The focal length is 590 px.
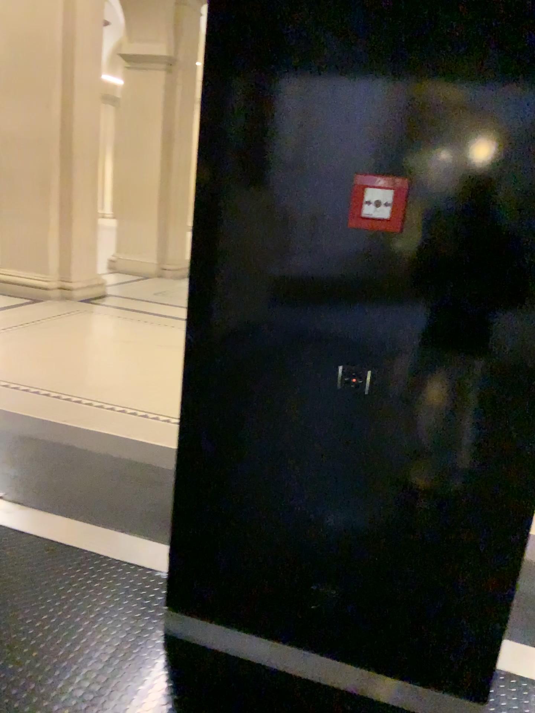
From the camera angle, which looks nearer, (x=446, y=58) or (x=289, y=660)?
(x=446, y=58)

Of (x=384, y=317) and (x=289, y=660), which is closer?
(x=384, y=317)

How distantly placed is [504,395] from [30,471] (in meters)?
2.31

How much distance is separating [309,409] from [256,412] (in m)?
0.16

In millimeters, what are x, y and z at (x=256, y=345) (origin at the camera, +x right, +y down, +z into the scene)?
(-29, -9, 1688)

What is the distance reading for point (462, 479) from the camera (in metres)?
1.59

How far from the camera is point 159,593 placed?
2158 millimetres

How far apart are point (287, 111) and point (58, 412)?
2715 millimetres

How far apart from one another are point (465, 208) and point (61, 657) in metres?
1.76

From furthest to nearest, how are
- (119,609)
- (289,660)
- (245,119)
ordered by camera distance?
(119,609)
(289,660)
(245,119)

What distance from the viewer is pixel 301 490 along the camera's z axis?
174 cm

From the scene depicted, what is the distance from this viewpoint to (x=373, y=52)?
1.43m

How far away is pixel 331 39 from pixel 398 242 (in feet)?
1.70

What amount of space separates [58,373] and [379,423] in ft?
10.6

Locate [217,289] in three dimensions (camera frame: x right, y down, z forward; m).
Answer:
(-0.14, -0.17, 1.69)

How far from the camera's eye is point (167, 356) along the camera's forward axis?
486cm

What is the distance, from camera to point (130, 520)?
8.41ft

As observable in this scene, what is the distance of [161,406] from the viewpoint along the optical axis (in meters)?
3.86

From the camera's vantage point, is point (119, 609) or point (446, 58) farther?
point (119, 609)

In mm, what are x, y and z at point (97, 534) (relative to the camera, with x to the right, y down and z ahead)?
(-692, 762, 2428)

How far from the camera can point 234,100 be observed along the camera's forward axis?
1.54 m

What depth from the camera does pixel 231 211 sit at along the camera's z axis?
1.62 m

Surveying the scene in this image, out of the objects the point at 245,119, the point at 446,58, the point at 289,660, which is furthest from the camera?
the point at 289,660
